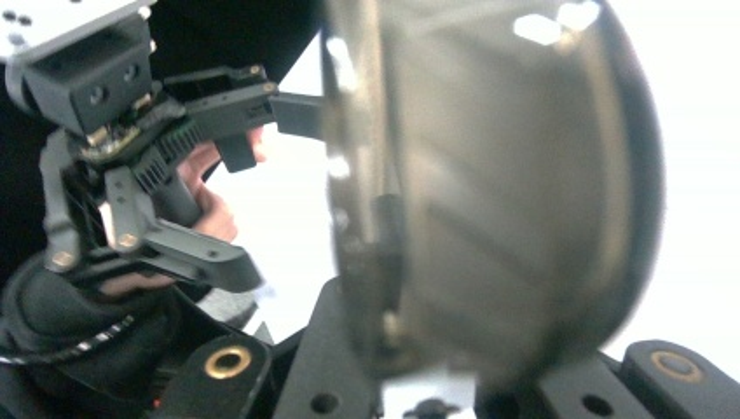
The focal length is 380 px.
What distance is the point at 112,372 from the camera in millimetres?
270

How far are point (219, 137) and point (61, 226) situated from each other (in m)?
0.083

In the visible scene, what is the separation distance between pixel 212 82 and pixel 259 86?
3.1 centimetres

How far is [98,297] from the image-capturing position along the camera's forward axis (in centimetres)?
22.7

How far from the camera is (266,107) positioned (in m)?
0.204

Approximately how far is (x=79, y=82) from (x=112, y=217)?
0.054 metres

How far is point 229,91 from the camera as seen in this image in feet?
0.681

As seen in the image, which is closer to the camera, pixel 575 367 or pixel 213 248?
pixel 575 367

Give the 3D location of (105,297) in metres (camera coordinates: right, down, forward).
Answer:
(-0.160, 0.054, 0.228)

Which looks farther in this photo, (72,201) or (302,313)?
(302,313)

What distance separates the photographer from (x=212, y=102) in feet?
0.652

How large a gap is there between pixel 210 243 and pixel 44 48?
0.298 ft

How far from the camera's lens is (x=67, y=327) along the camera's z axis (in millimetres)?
235

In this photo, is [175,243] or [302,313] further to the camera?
[302,313]

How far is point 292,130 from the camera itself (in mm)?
204

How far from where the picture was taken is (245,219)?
0.375 m

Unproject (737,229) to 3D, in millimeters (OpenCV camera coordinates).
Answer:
(149, 8, 153)

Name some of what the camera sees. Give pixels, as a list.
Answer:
- case (496, 194)
